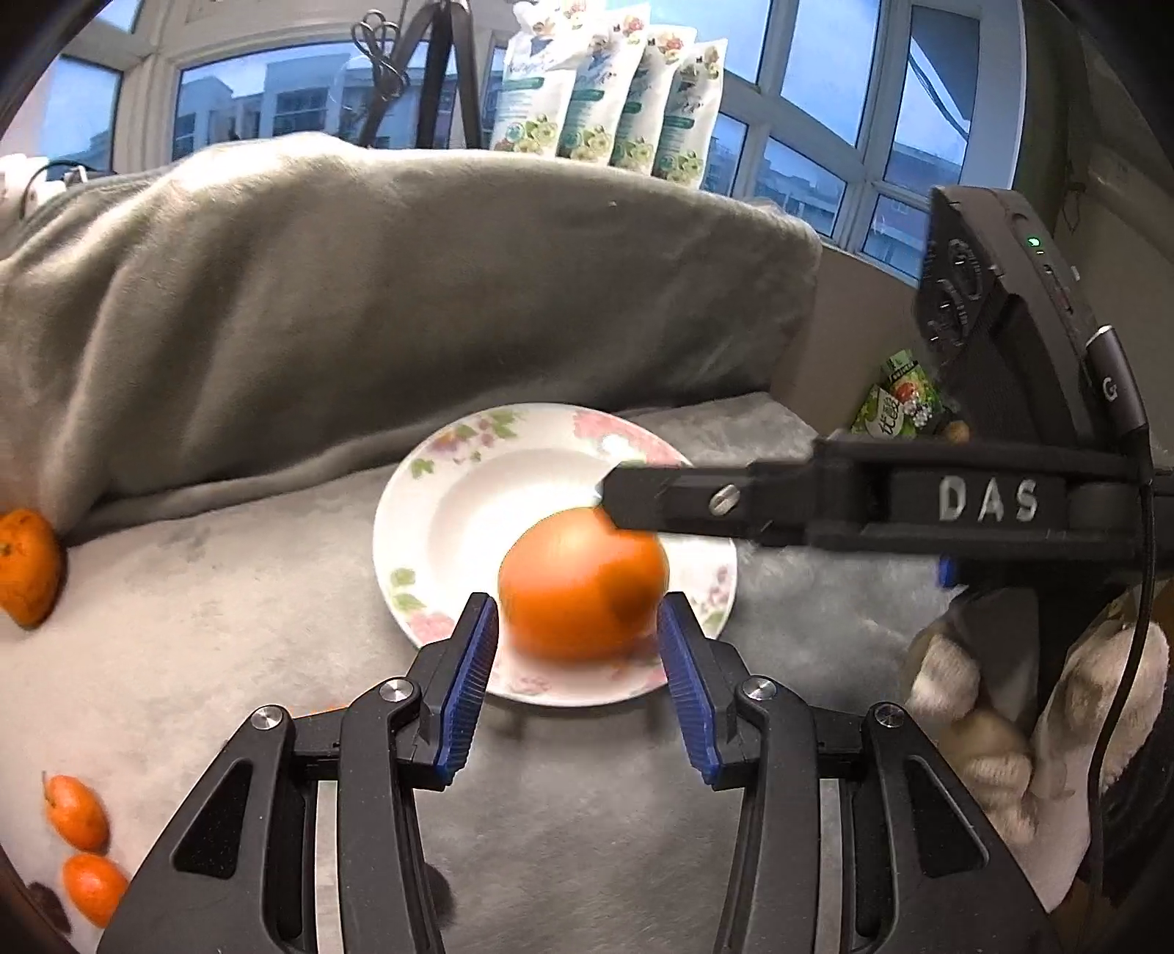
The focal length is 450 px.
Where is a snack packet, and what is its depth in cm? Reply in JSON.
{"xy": [642, 120], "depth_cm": 37.1}
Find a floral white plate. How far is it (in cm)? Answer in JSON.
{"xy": [458, 501], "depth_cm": 24.5}
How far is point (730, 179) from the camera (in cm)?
114.3
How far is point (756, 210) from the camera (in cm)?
31.8
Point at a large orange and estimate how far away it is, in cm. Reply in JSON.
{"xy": [580, 588], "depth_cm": 15.4}
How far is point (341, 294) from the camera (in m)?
0.20
